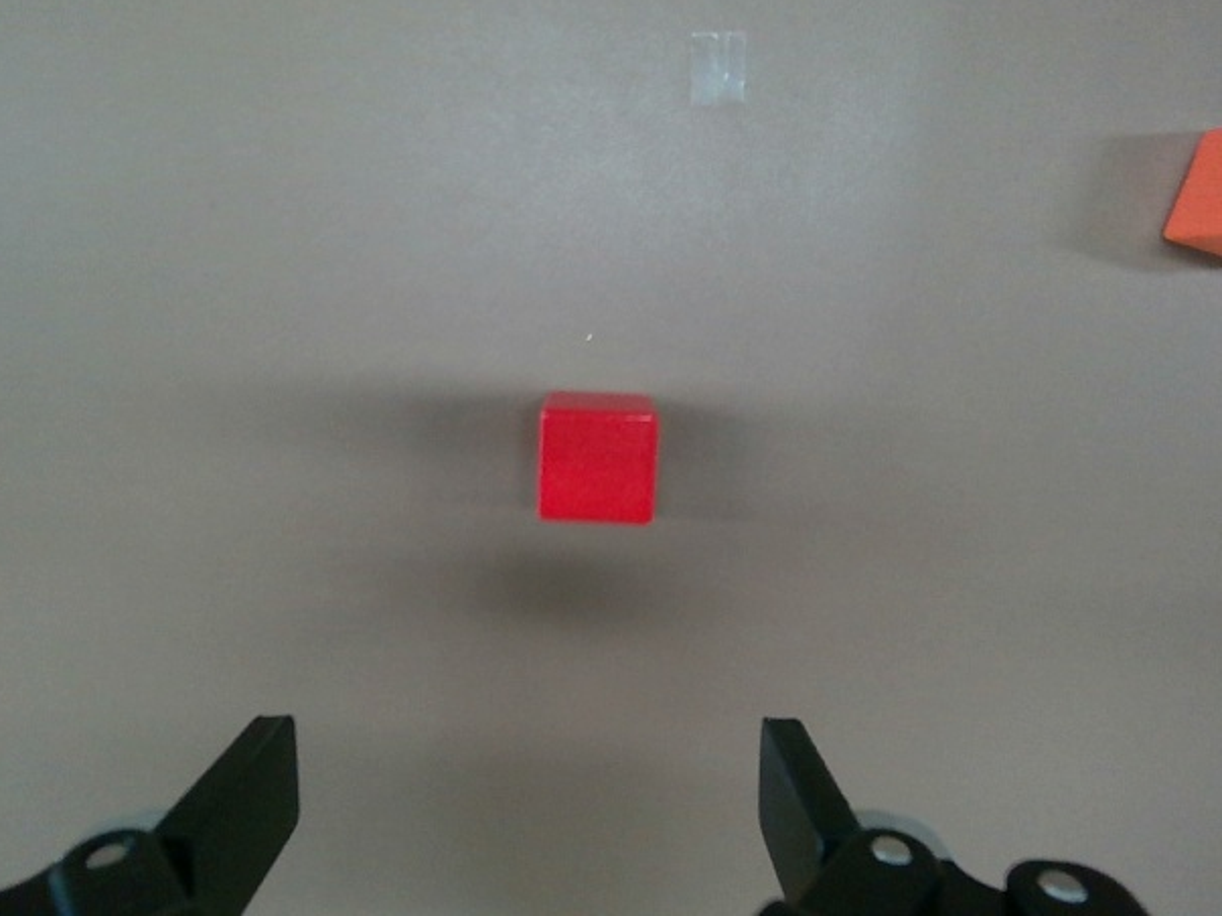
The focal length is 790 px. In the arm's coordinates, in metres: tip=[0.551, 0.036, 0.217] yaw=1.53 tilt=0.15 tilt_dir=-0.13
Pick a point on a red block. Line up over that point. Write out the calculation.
Red block: pixel (598, 440)
Spot straight below the gripper: (560, 487)
Error right in the image: about 0.017 m
Error up in the image: about 0.020 m
Image right, in the arm's axes = (cos(yaw), sin(yaw)) = (cos(1.53), sin(1.53)) = (0.041, 0.999)
Image up, in the arm's axes = (-sin(yaw), cos(yaw)) = (-0.999, 0.041)
Move = error right * image right + error up * image up = 0.017 * (0.041, 0.999) + 0.020 * (-0.999, 0.041) = (-0.019, 0.018) m
New position = tip + move = (0.551, 0.036) + (-0.019, 0.018) = (0.532, 0.054) m
Distance to move = sqrt((-0.019)^2 + 0.018^2) = 0.026 m
Already lined up (within 0.02 m)? 0.026 >= 0.02, so no
